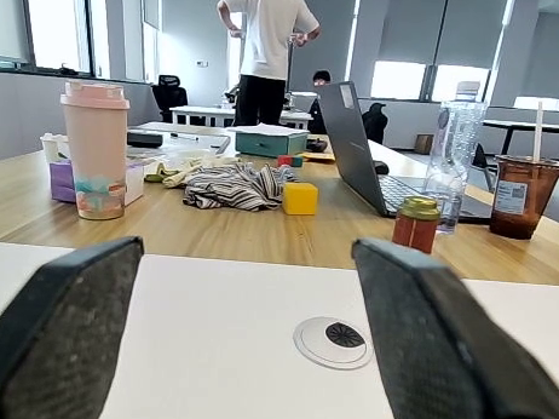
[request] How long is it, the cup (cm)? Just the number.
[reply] 18.3
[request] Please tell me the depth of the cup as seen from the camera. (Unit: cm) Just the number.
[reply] 50.0
